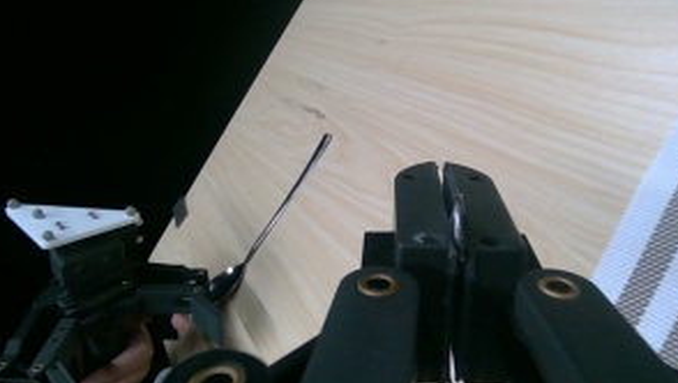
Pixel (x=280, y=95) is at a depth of 53.9 cm.
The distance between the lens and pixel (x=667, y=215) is 19.2 cm.
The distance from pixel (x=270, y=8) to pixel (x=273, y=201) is 83.3 cm.
